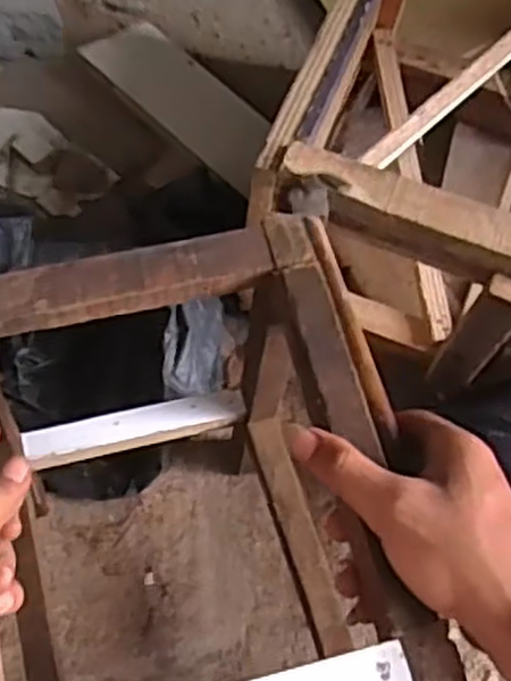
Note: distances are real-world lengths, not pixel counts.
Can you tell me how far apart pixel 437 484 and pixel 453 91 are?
1.406 ft

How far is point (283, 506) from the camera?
23.72 inches

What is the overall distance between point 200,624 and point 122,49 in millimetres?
616

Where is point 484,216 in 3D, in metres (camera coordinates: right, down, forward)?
(0.158, -0.085, 0.613)

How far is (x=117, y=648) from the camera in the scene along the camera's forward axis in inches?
26.42

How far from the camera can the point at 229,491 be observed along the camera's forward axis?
73.7 cm

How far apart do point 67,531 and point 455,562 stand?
1.417 feet

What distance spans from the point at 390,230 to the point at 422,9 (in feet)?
1.387

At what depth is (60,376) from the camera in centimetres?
74.5

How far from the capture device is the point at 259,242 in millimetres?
458

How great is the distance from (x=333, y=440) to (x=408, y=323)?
38.0 centimetres

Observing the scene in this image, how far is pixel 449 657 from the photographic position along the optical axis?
1.220 feet

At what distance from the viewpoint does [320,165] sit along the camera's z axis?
24.18 inches

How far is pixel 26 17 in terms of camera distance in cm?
90.9

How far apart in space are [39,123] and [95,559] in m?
0.473

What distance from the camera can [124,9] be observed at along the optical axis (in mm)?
1002

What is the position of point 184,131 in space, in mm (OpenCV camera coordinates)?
(-78, -225, 924)

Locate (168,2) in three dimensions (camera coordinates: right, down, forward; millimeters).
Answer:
(-103, -392, 998)
